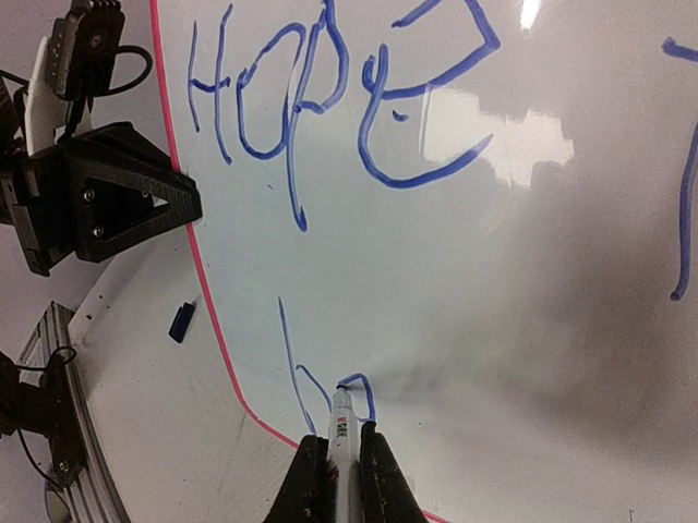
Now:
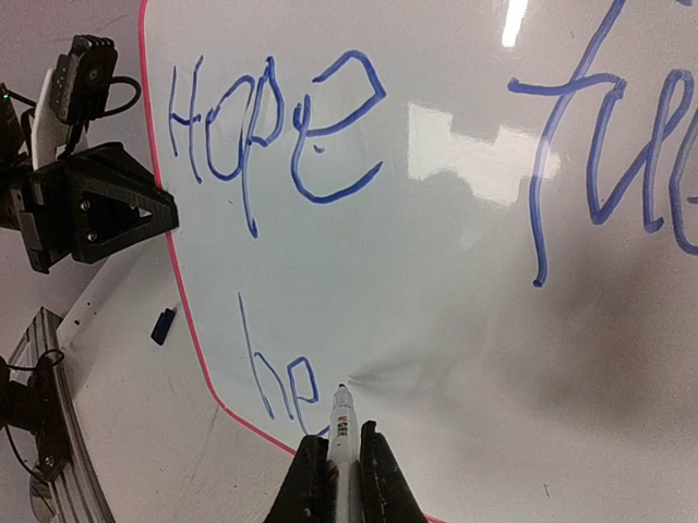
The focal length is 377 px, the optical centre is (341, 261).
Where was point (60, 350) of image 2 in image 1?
[72, 347]
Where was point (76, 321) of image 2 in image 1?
[89, 316]
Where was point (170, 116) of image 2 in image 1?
[190, 82]
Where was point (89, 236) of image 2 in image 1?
[95, 232]
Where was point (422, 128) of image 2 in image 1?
[550, 92]
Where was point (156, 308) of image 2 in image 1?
[174, 303]
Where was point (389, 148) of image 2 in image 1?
[504, 116]
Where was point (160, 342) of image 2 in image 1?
[179, 340]
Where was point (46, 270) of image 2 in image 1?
[46, 272]
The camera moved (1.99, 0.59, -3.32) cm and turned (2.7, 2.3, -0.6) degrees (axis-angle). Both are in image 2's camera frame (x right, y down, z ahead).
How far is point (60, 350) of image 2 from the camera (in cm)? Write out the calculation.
Same point in image 1: (72, 347)
Lens distortion: too large to triangulate
Estimated depth ≈ 46.3 cm
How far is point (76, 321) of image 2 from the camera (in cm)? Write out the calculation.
Same point in image 1: (89, 316)
Lens distortion: too large to triangulate
Estimated depth ≈ 48.0 cm
